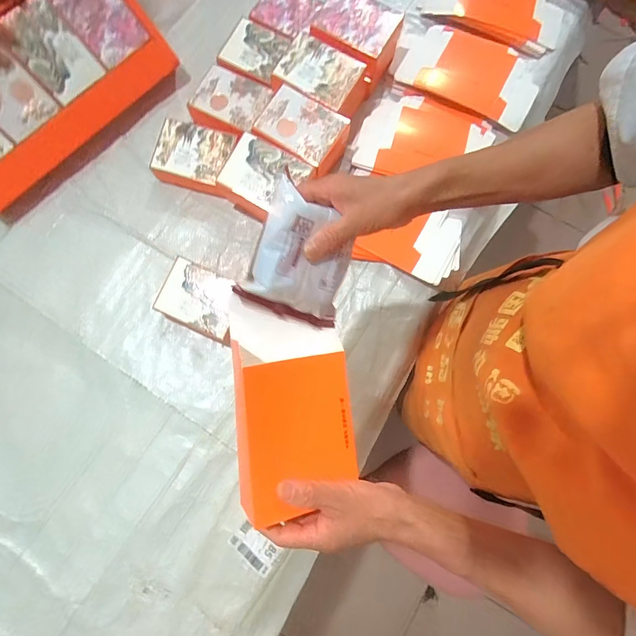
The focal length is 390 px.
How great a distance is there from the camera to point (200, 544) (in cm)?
61.9

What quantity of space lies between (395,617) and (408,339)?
45.51 inches

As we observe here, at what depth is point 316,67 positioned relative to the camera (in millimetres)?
656

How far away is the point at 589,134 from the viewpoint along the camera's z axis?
336 mm

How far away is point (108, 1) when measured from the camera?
2.159 ft

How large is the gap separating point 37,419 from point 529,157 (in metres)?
0.795

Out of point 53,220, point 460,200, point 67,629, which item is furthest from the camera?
point 53,220

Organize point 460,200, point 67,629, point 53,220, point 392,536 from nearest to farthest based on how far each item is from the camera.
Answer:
point 392,536
point 460,200
point 67,629
point 53,220

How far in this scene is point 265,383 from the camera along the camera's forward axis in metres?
0.313

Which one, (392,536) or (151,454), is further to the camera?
(151,454)

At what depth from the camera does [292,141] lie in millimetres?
629

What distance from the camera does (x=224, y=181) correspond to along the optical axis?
616 mm

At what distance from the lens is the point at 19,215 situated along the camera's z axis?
2.307 ft

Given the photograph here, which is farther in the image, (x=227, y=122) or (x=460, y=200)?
(x=227, y=122)

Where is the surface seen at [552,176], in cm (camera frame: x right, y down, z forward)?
(20.7, -12.5, 34.5)

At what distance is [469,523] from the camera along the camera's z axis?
0.330 metres

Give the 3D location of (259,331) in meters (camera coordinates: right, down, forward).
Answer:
(-0.054, 0.013, 0.363)

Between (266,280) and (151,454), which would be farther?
(151,454)

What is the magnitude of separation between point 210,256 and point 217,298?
3.89 inches

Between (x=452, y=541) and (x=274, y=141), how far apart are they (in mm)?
589

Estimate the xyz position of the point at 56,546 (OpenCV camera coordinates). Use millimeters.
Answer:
(-412, 361, 618)

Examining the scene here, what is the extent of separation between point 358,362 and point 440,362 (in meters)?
0.135

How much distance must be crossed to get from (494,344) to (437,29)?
2.329ft
